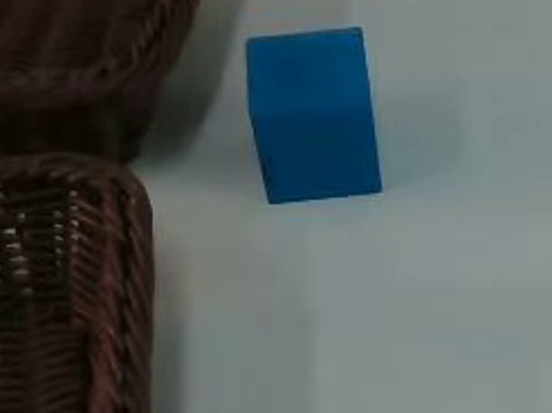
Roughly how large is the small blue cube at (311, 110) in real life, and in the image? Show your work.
True size: about 6.6 cm
Opposite edges: (303, 35), (321, 198)
Size in the image = sqrt((321 - 303)^2 + (198 - 35)^2) = 164 px
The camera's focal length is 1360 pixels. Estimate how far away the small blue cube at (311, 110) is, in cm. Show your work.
Distance from the camera = focal length * true size / size in the image = 1360 * 6.6 / 164 = 54.7 cm
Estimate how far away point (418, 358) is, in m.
0.52
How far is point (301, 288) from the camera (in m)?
0.54
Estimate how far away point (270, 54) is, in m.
0.56
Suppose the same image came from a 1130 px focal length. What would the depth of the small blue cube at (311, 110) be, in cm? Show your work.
Distance from the camera = focal length * true size / size in the image = 1130 * 6.6 / 164 = 45.5 cm
